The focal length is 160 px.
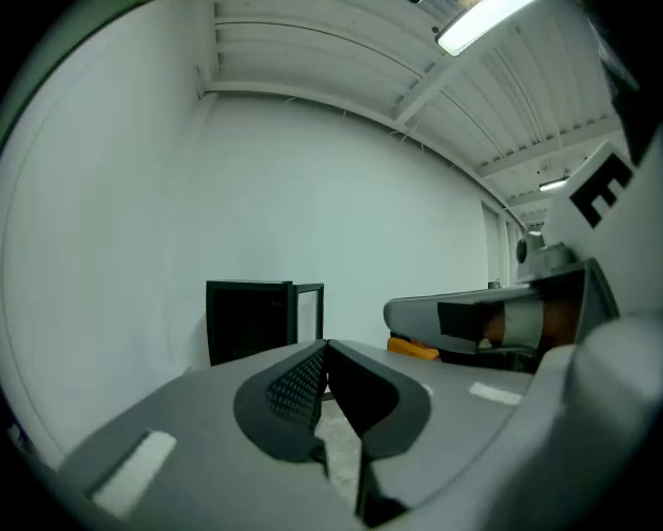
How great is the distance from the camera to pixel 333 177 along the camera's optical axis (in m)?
1.273

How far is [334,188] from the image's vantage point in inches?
49.88

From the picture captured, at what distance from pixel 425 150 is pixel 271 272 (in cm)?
250.0

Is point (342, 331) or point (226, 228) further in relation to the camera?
point (342, 331)

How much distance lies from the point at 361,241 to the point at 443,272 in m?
1.158

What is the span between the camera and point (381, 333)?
1325 mm

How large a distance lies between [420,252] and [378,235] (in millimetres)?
545

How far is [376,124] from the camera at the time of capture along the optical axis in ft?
4.964

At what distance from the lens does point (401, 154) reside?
1587 mm

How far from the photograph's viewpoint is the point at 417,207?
5.171 feet

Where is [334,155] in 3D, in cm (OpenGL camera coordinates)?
(2.1, 100.4, -129.2)

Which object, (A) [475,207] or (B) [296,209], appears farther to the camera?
(A) [475,207]

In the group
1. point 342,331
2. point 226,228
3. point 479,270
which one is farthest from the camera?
point 479,270

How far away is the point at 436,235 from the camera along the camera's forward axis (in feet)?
5.423

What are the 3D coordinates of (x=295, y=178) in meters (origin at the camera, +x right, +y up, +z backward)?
(-0.284, 0.687, -1.166)

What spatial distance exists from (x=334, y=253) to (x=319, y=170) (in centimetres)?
72.1

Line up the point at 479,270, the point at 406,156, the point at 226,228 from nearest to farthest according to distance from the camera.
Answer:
the point at 226,228 → the point at 406,156 → the point at 479,270

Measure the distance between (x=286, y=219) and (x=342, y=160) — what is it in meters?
0.783

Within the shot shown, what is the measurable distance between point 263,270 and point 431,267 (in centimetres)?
163.2

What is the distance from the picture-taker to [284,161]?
114.3 cm

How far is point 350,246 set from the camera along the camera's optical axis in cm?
127.6

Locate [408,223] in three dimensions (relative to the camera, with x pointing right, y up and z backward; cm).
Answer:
(78.4, 42.9, -151.0)
